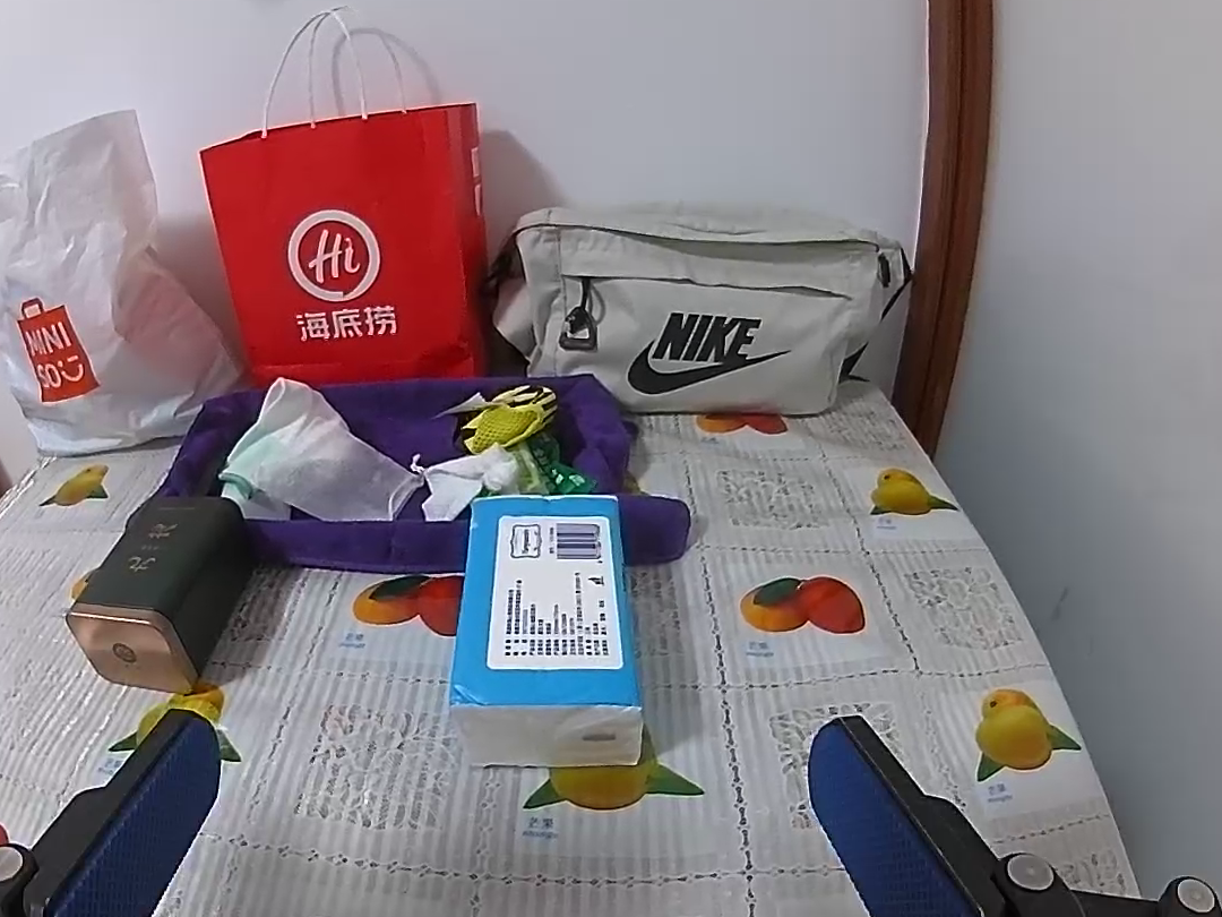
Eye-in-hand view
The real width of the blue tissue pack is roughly 8.6 cm.
